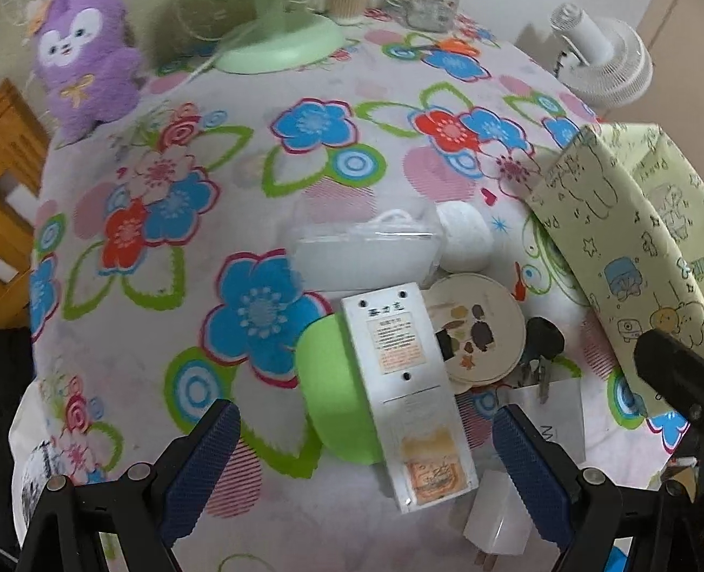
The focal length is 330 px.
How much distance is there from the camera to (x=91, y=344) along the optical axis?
7.60 inches

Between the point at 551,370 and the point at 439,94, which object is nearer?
the point at 551,370

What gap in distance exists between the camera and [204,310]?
20.6 cm

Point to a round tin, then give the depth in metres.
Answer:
(475, 336), 0.194 metres

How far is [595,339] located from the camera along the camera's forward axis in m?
0.203

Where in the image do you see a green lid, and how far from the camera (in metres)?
(332, 398), 0.181 metres

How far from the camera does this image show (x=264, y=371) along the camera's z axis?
0.628ft

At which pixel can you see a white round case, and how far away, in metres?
[464, 244], 0.209 metres

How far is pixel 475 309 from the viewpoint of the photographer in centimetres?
20.1

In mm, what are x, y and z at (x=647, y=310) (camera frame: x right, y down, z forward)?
(191, 11, 152)

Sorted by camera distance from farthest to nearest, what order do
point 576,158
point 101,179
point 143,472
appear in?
point 101,179, point 576,158, point 143,472

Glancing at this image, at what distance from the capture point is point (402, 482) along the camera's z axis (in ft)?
0.466

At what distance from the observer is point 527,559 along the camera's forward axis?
5.52 inches

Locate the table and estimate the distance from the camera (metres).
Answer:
(307, 160), 0.259 metres

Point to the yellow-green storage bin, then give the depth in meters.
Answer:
(632, 257), 0.156 meters

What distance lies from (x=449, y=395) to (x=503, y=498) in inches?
2.56

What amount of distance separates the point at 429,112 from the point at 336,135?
0.324 feet

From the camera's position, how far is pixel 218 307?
0.207 metres

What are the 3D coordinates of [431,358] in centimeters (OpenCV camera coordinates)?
(4.2, 3.8, 16.8)

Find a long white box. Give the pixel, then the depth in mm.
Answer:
(405, 398), 160 mm

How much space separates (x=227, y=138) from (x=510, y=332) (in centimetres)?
28.5

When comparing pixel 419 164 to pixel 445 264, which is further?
pixel 419 164

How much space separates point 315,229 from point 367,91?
8.76 inches
